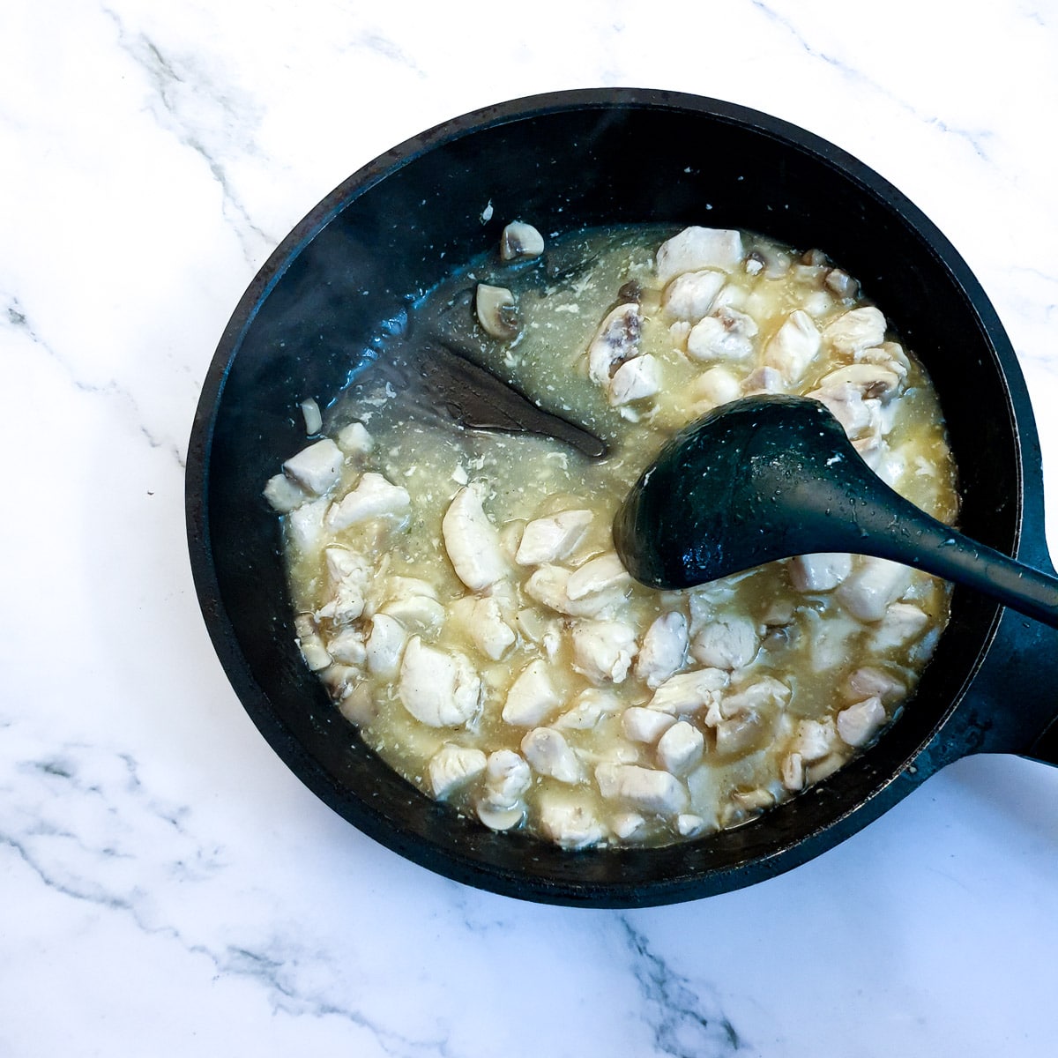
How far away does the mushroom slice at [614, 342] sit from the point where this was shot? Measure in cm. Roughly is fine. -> 52
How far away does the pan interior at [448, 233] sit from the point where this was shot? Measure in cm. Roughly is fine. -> 54
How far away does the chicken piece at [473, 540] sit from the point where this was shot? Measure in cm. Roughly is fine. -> 50
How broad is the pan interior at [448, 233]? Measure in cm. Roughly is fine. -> 27
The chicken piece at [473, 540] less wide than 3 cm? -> yes
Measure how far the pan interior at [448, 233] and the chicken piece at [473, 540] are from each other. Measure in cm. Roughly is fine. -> 11
